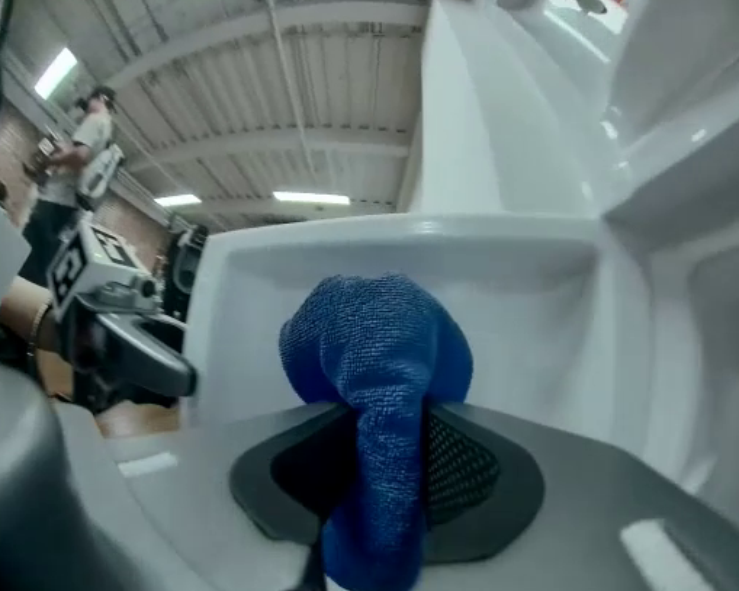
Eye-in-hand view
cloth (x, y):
(x=376, y=363)
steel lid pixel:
Not found
